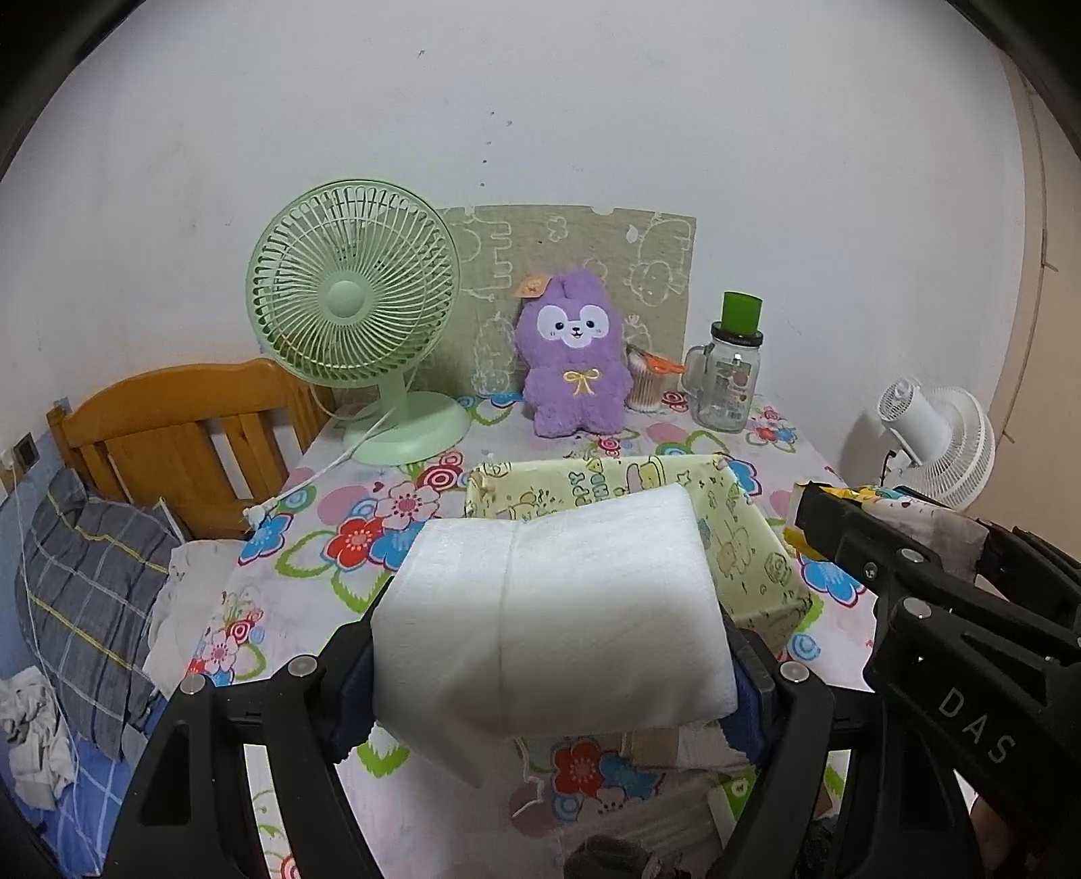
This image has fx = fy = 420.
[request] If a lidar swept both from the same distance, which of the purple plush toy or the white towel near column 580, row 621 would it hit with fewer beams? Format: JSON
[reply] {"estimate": "the white towel"}
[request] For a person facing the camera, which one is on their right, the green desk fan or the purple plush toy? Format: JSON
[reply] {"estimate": "the green desk fan"}
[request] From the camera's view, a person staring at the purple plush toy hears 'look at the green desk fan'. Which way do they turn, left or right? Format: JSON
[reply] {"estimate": "left"}
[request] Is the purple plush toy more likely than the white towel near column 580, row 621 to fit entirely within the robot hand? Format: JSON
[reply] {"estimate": "no"}
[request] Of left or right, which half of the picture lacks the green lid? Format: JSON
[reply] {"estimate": "left"}
